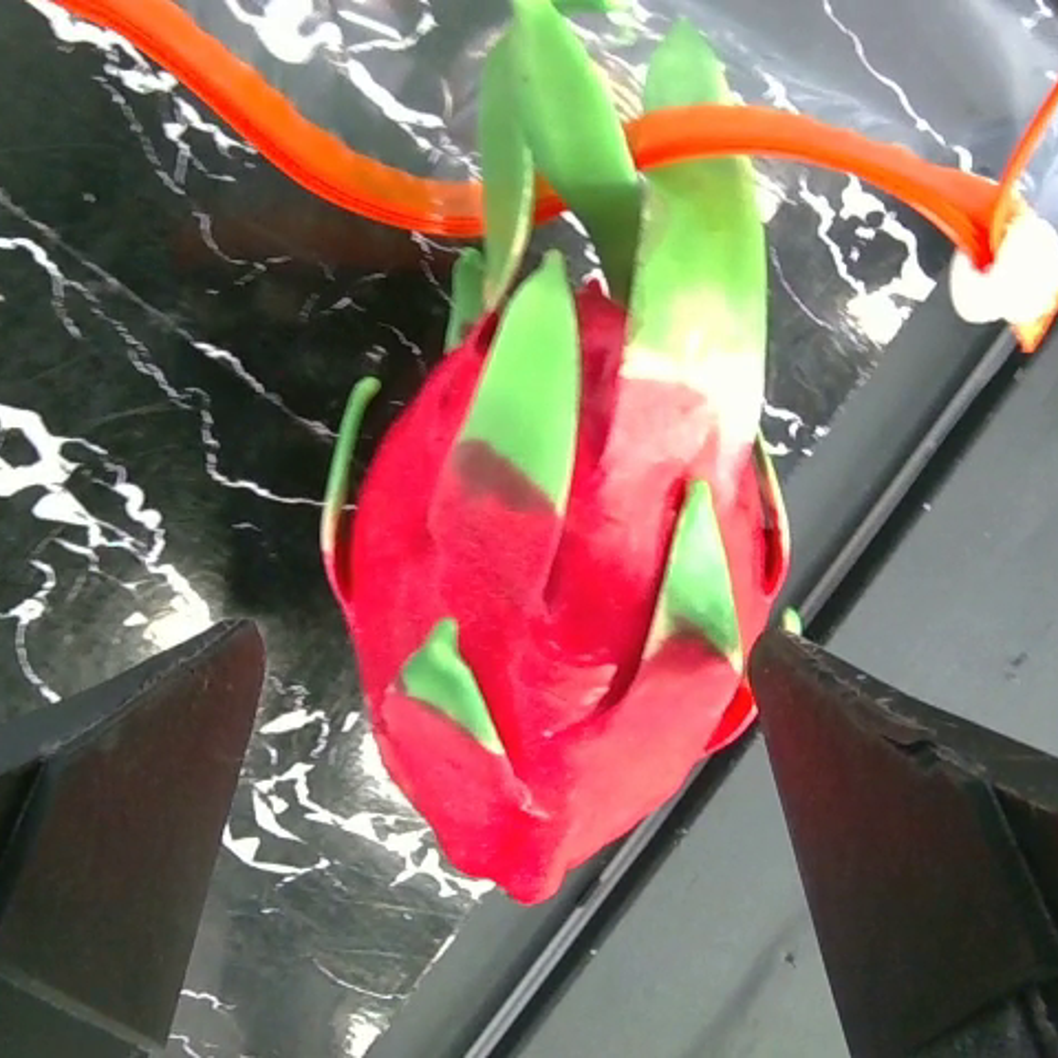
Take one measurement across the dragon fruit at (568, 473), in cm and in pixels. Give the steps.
Physical span ~ 14.0 cm
Edge pixels: (479, 876), (635, 172)
Span in pixels = sqrt((635 - 479)**2 + (876 - 172)**2) = 721 px
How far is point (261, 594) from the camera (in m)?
0.23
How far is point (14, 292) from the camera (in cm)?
20.3
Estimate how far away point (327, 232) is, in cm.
21.5
